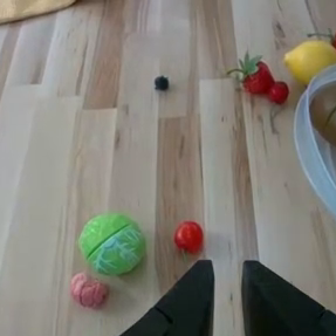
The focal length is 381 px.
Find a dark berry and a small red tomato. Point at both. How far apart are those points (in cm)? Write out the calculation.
Dark berry: pixel (162, 83), depth ≈ 39.7 cm
Small red tomato: pixel (188, 238), depth ≈ 31.1 cm
Gap in the image plane ≈ 15.9 cm
Depth gap = 39.7 - 31.1 = 8.6 cm
Total distance = √(gap in the image plane² + depth gap²) = √(15.9² + 8.6²) = 18.1 cm
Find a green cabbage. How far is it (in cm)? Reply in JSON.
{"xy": [110, 244], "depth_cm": 29.1}
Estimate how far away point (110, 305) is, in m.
0.304
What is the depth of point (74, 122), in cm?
39.1
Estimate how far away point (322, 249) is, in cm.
31.2
